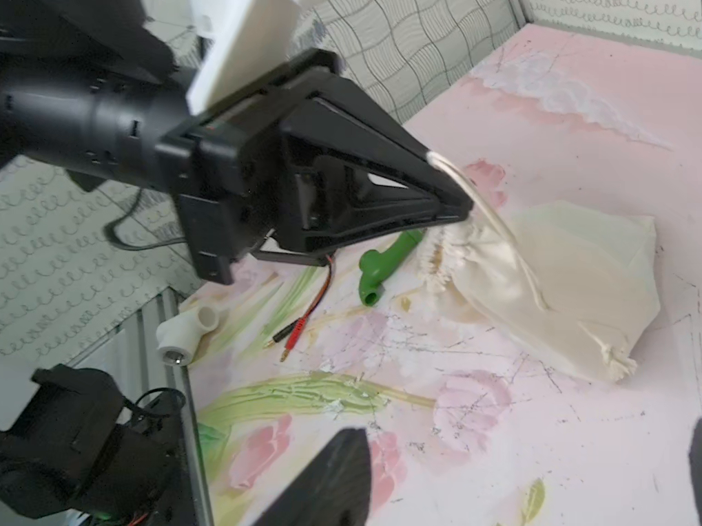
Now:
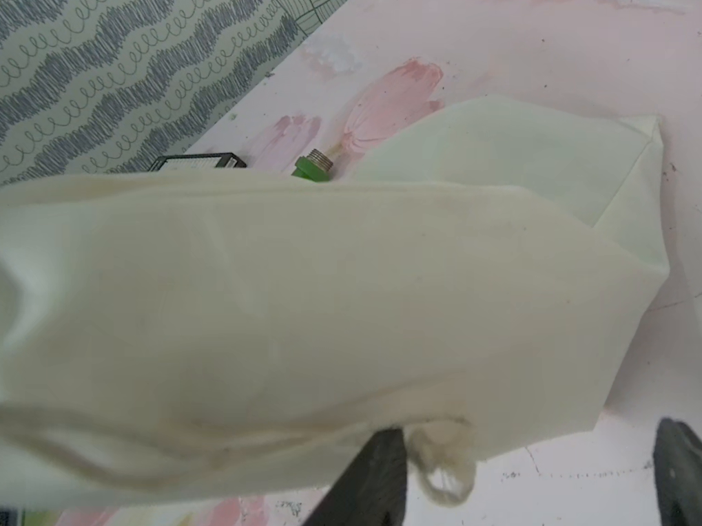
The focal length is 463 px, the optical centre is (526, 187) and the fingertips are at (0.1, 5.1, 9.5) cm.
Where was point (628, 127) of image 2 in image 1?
[636, 223]
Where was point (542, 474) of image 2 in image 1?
[581, 420]
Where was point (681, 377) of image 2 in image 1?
[664, 367]
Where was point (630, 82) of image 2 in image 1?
[635, 192]
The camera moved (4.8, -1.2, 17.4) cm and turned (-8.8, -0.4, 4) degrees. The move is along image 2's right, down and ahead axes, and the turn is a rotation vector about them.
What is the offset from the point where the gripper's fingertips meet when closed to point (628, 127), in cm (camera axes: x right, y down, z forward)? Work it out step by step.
Same point in image 1: (636, 223)
Lens distortion: small, but non-square pixels can throw off triangulation
Depth ≈ 29.2 cm
Right of the camera ≈ 6.5 cm
Down from the camera ≈ -3.6 cm
From the fingertips = (right, down, depth) − fingertips = (6.5, -3.6, 29.2) − (0.1, 5.1, 9.5) = (6.4, -8.7, 19.7) cm
Would closing now pinch that exact spot? no
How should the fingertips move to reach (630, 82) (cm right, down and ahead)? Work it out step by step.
Same point in image 1: (635, 192)
Lens distortion: small, but non-square pixels can throw off triangulation
Depth ≈ 32.2 cm
Right of the camera ≈ 7.2 cm
Down from the camera ≈ -6.8 cm
From the fingertips = (right, down, depth) − fingertips = (7.2, -6.8, 32.2) − (0.1, 5.1, 9.5) = (7.1, -11.9, 22.7) cm
Would closing now pinch that exact spot? no
